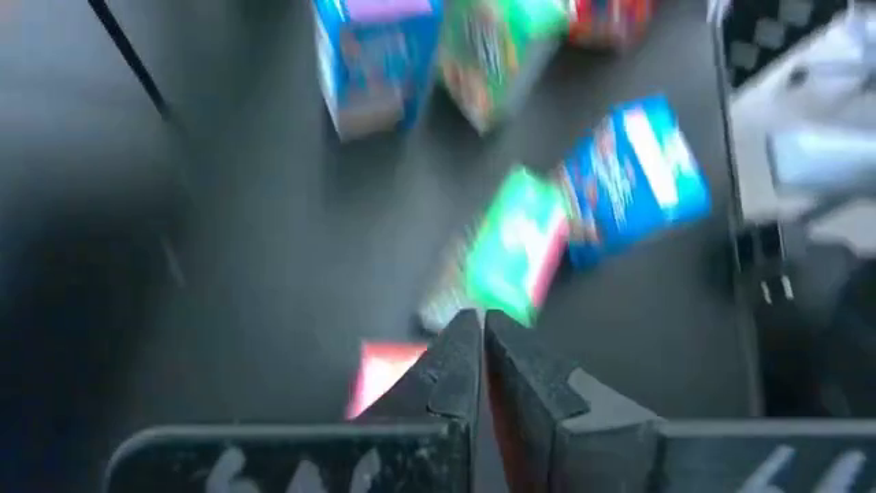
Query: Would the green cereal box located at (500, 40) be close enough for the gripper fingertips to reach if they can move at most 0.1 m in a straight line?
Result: No
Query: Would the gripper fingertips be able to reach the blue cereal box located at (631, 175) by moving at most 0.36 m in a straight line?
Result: Yes
